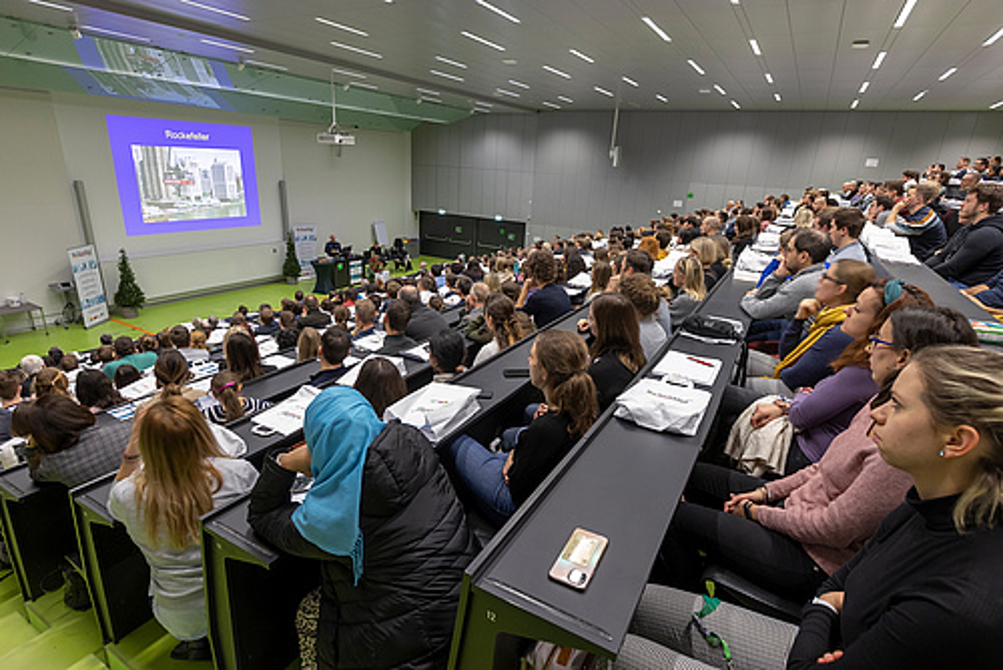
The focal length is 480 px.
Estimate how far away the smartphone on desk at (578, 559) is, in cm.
124.9
